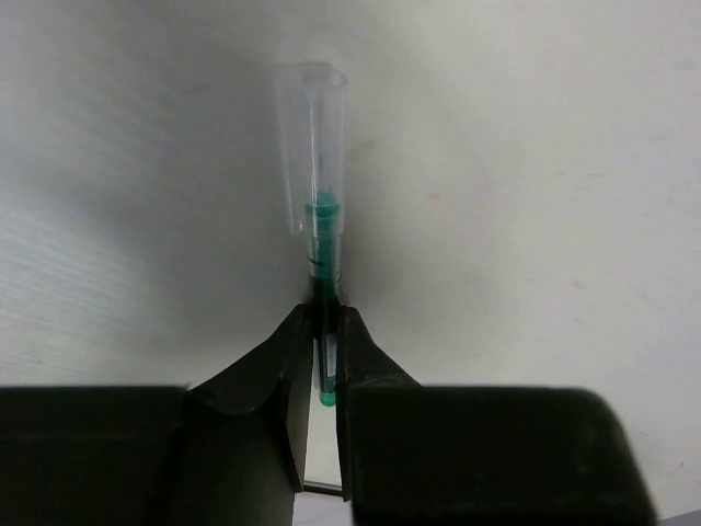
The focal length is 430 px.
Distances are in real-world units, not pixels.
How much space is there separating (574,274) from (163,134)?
0.463ft

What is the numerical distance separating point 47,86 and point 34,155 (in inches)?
0.74

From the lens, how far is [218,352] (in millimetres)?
165

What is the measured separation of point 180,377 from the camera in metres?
0.17

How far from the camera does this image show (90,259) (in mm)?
124

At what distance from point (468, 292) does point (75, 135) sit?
12.7 centimetres

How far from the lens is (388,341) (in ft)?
0.57

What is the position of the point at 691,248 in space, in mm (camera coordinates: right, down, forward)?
(124, -7, 151)

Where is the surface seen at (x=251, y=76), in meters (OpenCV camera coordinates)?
(-0.020, -0.041, 0.092)

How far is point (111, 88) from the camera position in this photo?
0.09 m

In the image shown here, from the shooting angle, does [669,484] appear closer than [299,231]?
No

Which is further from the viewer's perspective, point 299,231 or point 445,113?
point 299,231

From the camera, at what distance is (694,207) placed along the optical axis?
136 mm

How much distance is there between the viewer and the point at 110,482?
0.03 meters

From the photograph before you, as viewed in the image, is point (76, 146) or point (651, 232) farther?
point (651, 232)

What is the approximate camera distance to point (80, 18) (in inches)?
3.18

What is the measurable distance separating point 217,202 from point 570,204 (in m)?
0.10

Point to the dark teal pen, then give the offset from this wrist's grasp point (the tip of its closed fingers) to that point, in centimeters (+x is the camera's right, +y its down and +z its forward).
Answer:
[322, 236], offset (0.0, -2.6, -2.4)
